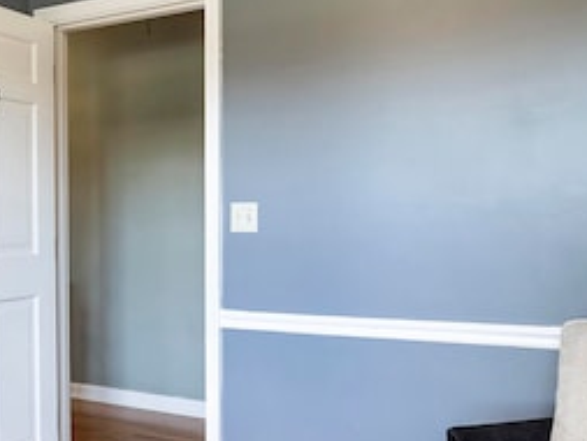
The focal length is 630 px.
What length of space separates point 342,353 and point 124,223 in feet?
7.17

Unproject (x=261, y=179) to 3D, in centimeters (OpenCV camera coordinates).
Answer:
(-13, -16, 248)

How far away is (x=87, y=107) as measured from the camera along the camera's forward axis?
4.15m

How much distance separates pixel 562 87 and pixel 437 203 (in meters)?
0.54

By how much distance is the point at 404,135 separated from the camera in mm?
2275

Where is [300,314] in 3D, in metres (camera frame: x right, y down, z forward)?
(0.02, 0.35, 2.43)

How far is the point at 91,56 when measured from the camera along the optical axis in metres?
4.11

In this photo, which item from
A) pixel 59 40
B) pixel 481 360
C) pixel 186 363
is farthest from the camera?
pixel 186 363

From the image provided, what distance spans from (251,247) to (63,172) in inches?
42.4

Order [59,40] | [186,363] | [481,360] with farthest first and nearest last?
[186,363] → [59,40] → [481,360]

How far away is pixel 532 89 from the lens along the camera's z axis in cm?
213

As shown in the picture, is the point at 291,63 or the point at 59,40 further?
the point at 59,40

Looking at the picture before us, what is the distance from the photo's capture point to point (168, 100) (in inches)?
154

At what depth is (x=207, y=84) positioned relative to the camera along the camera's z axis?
2.54 metres

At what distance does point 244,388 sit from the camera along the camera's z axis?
2.54 metres

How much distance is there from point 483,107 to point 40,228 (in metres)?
1.92

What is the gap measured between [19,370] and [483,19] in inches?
91.6

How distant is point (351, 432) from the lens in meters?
2.37

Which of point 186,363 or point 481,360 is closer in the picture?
point 481,360

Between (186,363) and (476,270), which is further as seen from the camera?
(186,363)

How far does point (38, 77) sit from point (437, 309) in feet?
6.44

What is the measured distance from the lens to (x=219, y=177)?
2544 millimetres

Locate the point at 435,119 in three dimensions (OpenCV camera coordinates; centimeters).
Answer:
(48, -35, 224)
